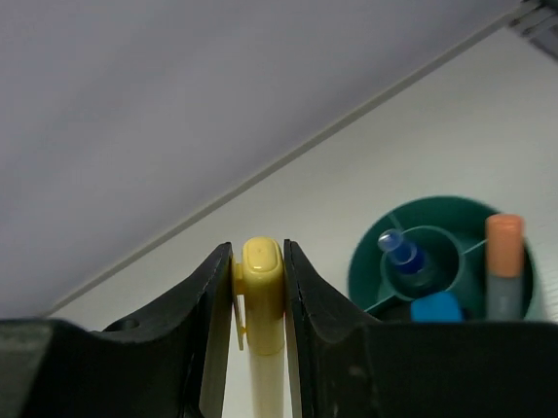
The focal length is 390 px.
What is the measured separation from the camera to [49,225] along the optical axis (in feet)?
2.305

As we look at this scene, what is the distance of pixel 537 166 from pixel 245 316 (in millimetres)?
401

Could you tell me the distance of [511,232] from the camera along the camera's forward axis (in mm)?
271

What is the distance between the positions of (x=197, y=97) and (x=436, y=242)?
0.414 m

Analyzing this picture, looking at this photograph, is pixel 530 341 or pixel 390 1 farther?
pixel 390 1

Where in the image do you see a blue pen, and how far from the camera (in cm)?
(399, 250), 28.0 cm

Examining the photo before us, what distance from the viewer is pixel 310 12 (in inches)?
20.14

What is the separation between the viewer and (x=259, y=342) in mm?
146

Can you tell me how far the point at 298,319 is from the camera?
0.284ft

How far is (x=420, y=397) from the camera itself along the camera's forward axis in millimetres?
31

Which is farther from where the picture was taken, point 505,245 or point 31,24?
point 31,24

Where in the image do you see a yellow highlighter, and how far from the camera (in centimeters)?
(262, 288), 12.7 centimeters

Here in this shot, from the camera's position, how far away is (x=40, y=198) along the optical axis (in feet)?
2.152

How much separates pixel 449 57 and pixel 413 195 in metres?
0.247

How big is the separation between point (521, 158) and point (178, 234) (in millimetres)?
560

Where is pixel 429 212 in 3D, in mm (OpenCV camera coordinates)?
(139, 3, 357)

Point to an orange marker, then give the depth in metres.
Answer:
(503, 259), 0.273 metres

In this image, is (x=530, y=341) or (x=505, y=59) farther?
(x=505, y=59)

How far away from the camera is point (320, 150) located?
0.624 metres

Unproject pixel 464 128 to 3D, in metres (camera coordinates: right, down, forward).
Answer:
(0.234, -0.102, 0.487)
